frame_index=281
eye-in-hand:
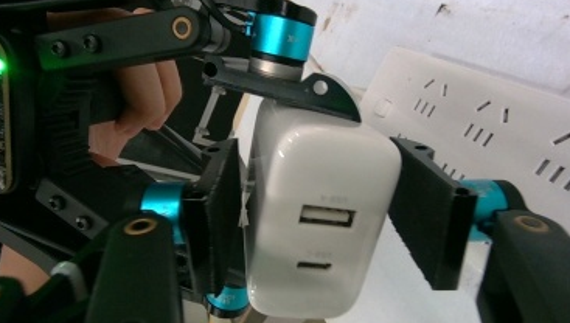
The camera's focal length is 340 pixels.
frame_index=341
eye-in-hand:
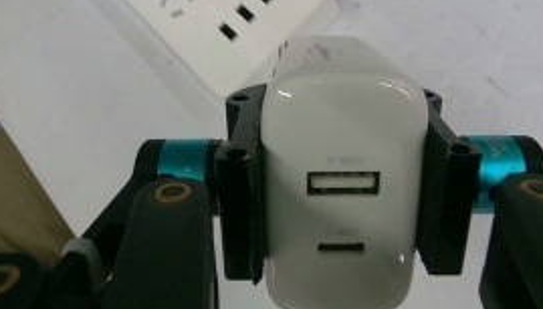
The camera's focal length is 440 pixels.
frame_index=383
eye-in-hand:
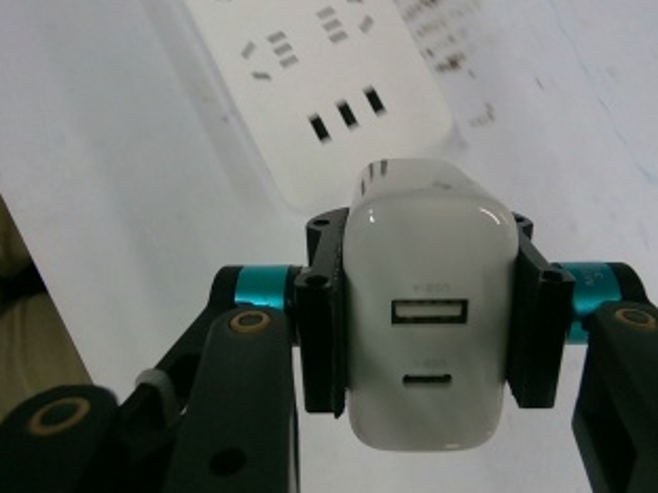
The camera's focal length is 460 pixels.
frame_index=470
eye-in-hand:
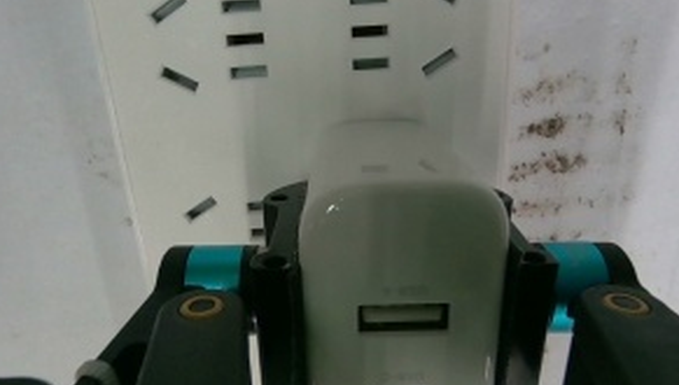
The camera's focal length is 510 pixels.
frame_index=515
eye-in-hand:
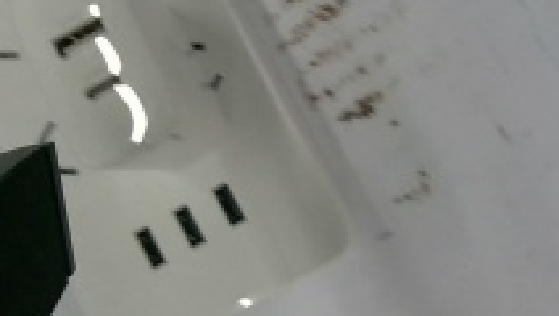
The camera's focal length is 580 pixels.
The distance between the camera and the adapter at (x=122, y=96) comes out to 135 mm.
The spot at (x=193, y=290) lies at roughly 172 mm from the camera.
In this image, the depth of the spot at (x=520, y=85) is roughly 188 mm.
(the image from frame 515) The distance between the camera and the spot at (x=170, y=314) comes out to 173 mm.
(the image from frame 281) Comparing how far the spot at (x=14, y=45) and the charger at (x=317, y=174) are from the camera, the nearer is the charger at (x=317, y=174).
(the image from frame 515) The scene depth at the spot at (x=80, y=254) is 177 mm.
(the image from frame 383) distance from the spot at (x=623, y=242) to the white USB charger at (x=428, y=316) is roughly 191 mm
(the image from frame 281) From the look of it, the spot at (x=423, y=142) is 208 mm from the camera.
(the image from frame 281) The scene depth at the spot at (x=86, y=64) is 80 mm.
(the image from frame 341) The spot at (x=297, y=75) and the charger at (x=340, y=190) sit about 25 mm from each other.
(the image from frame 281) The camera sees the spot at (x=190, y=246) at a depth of 86 mm.
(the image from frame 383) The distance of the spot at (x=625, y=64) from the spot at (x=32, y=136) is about 310 mm.
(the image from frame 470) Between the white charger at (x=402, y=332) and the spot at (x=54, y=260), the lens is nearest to the white charger at (x=402, y=332).
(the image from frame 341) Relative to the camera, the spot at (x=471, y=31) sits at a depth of 228 mm.
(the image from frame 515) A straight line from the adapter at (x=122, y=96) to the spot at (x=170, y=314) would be 73 mm long.
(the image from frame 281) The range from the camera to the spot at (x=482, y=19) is 226 mm.
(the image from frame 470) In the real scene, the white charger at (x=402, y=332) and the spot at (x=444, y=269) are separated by 13 mm, point to point.
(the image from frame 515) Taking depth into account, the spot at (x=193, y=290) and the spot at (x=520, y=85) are 124 mm apart.
